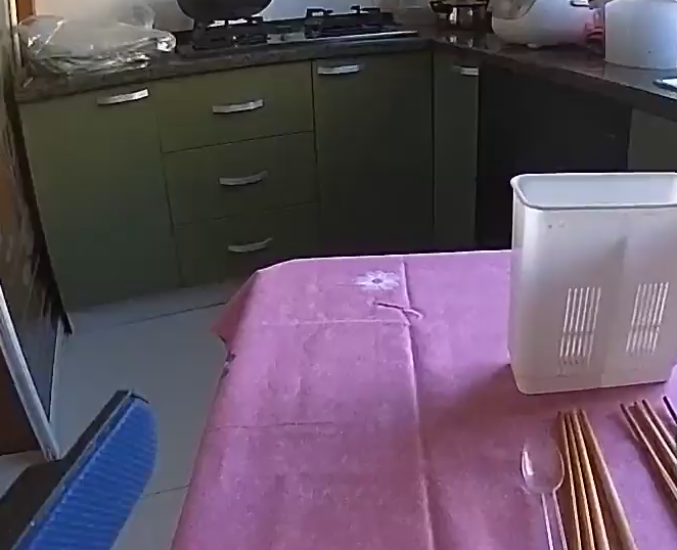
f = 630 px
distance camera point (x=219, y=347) Roughly 1.81 metres from the viewpoint.
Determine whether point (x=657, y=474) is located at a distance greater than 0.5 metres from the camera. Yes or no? no
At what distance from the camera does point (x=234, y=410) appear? That's 0.47 metres.
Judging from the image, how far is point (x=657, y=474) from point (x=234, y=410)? Close to 0.31 metres.
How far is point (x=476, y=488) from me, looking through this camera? 0.38 metres, roughly.
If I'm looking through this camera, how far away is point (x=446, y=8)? Point (x=446, y=8) sits about 2.06 metres away.
